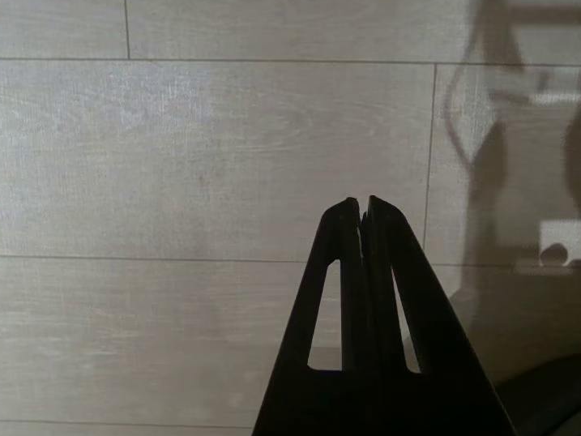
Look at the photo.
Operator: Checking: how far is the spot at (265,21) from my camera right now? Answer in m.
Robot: Around 0.493m.
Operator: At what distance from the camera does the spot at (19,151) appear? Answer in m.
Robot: The depth is 0.539m.
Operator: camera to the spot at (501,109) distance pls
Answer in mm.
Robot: Depth: 494mm.
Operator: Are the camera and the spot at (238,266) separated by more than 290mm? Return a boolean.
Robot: true
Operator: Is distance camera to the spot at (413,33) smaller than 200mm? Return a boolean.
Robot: false
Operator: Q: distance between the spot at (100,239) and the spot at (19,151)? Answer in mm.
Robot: Estimated: 116mm.
